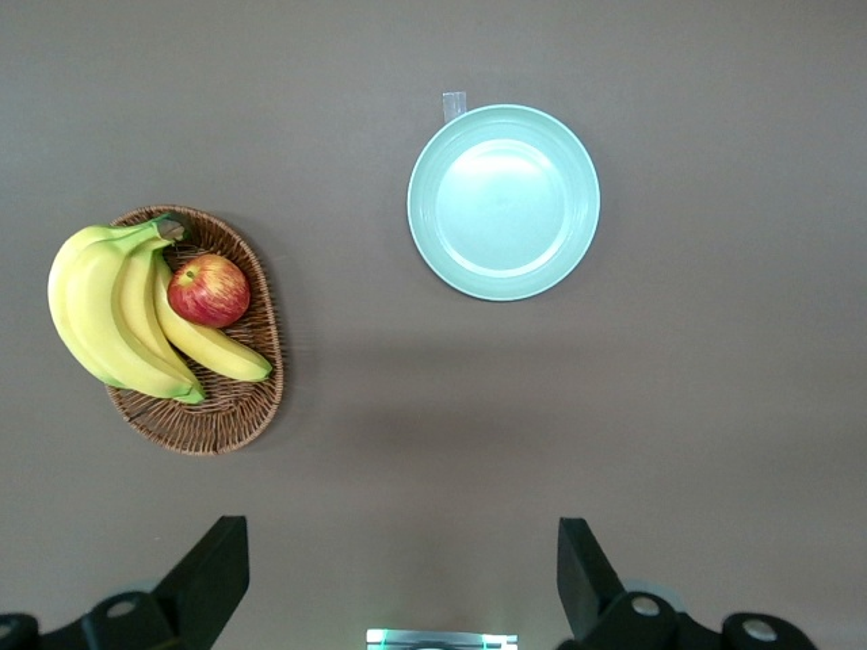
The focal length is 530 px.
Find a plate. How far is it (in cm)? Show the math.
Pixel: (504, 183)
Edges: (503, 104), (503, 299)
Size in the image = 299 - 104 = 195 px
Actual size ≈ 19.7 cm
Depth = focal length · actual size / size in the image = 530 · 19.7 / 195 = 53.5 cm
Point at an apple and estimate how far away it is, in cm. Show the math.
Pixel: (209, 290)
Edges: (182, 265), (236, 319)
Size in the image = √((236 - 182)² + (319 - 265)²) = 76 px
Actual size ≈ 7.3 cm
Depth = focal length · actual size / size in the image = 530 · 7.3 / 76 = 50.9 cm
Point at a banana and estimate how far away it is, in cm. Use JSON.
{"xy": [206, 345], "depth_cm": 54.6}
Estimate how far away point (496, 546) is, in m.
0.645
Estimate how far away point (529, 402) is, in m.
0.606
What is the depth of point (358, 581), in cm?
66.0
